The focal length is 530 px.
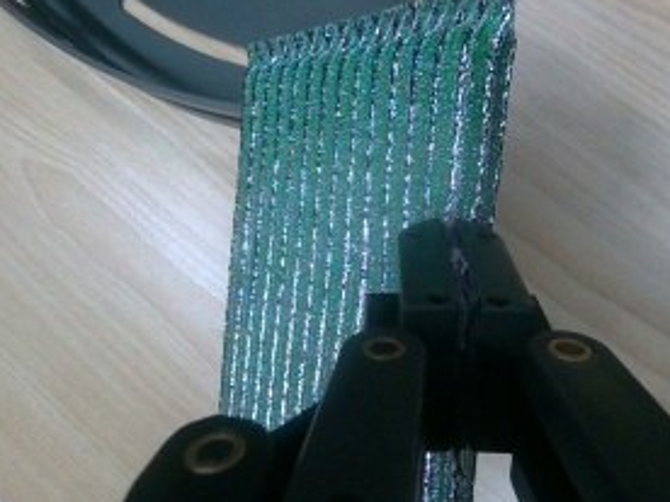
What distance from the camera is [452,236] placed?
0.103 m

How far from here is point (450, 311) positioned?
0.257 ft

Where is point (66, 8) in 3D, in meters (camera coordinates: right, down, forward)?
(-0.123, -0.113, 0.256)

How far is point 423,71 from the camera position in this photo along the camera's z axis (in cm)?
11.6

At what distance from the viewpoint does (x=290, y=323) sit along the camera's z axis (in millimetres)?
157

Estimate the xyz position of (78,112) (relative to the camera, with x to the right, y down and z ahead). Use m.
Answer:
(-0.117, -0.064, 0.255)

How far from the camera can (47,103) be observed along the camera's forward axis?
0.259m

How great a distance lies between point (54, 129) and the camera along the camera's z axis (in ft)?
0.846

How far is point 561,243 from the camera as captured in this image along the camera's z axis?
0.651 ft

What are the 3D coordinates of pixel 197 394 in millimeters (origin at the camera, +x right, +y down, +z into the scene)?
(-58, 62, 236)

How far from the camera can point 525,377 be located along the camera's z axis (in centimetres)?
7.0

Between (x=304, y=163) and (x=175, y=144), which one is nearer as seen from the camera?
(x=304, y=163)

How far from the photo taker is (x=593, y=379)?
0.063m

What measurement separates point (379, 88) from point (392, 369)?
3.13 inches

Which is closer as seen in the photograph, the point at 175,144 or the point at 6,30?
the point at 175,144

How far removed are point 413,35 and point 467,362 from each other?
7.8cm

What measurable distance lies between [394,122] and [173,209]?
0.477 feet

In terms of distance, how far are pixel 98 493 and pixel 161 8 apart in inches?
8.61

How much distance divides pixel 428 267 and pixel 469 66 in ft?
0.154

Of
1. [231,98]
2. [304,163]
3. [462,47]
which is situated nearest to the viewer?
[462,47]

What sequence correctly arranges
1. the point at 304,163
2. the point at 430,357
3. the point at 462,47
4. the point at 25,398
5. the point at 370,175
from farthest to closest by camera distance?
the point at 25,398, the point at 304,163, the point at 370,175, the point at 462,47, the point at 430,357

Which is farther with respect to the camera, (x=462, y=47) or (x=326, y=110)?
(x=326, y=110)

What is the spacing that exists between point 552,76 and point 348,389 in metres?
0.181
